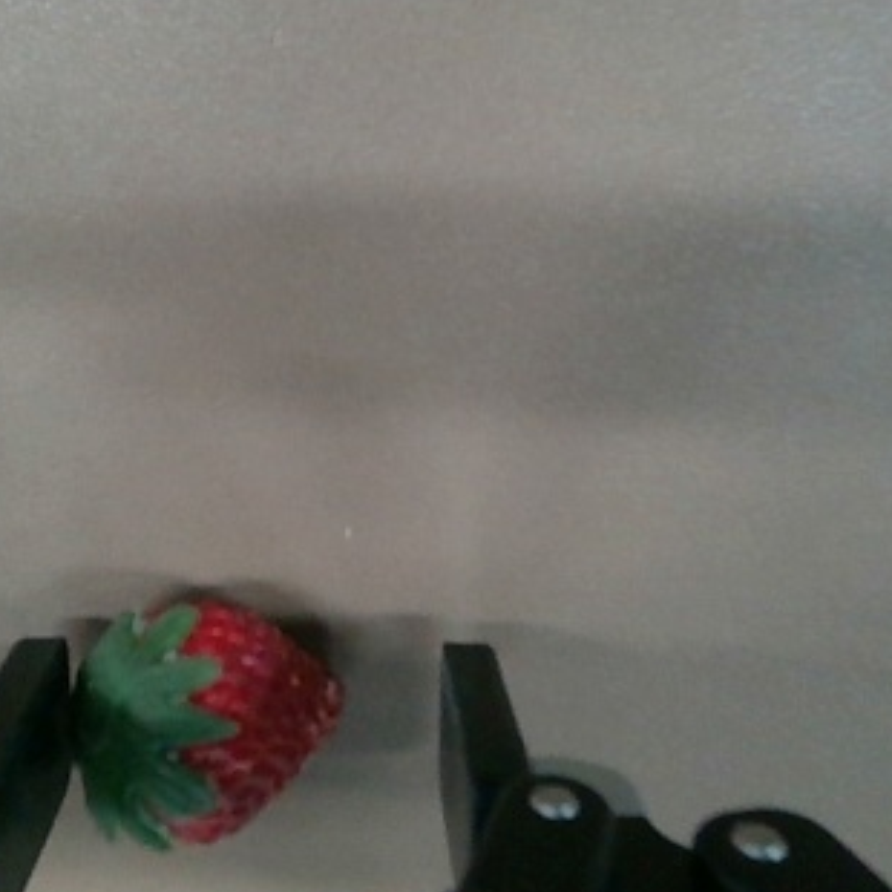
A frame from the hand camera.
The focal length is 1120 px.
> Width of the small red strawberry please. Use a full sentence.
The true width of the small red strawberry is 3.0 cm.
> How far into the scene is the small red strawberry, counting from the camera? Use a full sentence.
The image puts the small red strawberry at a depth of 14.1 cm.
